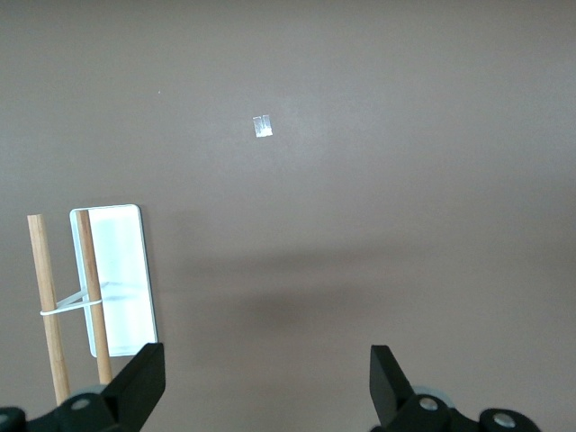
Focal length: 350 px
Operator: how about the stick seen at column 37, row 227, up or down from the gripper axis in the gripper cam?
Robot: Up
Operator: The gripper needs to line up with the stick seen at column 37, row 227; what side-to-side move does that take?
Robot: Left: 28.9 cm
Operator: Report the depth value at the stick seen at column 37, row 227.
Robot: Around 40.8 cm
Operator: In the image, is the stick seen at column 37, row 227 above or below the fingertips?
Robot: Above
